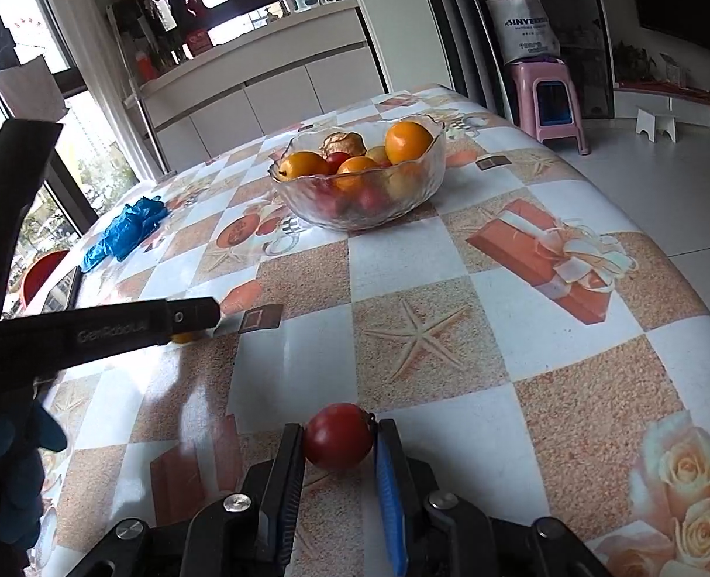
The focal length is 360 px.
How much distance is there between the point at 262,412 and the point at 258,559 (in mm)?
96

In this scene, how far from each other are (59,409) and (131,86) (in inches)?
66.31

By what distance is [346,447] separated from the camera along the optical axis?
0.102m

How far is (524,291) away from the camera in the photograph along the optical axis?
0.156 m

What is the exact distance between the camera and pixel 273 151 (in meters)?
0.490

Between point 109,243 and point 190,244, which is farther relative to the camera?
point 109,243

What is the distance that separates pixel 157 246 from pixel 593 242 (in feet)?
1.297

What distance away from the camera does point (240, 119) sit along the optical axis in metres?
1.471

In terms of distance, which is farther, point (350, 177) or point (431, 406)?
point (350, 177)

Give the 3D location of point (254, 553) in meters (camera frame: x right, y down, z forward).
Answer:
(-0.020, 0.053, 0.056)

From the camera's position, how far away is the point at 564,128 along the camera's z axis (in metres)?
1.347

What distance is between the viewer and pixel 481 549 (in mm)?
53

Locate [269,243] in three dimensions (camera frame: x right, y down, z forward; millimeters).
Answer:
(-63, -35, 265)

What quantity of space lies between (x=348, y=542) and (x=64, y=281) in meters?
0.541

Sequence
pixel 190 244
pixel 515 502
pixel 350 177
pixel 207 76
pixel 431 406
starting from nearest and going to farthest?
pixel 515 502 < pixel 431 406 < pixel 350 177 < pixel 190 244 < pixel 207 76

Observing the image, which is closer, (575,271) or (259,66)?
(575,271)

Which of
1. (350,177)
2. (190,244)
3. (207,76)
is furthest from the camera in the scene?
(207,76)

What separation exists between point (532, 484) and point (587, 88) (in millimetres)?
2284

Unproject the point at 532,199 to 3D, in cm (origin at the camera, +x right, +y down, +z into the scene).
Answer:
(11.2, -6.0, 20.5)

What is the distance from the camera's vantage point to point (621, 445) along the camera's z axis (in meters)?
0.089

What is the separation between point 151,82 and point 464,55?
135.0 centimetres

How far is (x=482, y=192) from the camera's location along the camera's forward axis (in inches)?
9.08

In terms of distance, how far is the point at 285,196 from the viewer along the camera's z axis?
228 millimetres
